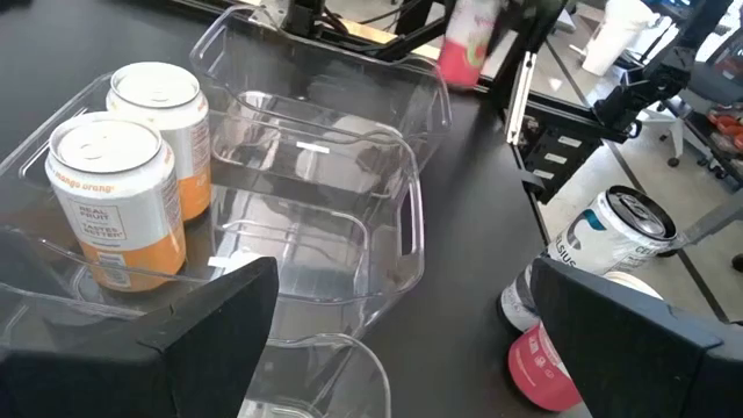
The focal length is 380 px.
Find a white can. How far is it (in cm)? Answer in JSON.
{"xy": [112, 158], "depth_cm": 21.8}
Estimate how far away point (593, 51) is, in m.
3.549
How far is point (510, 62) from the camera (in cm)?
66.1
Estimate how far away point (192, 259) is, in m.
0.335
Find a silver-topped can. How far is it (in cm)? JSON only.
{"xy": [620, 231], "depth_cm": 26.4}
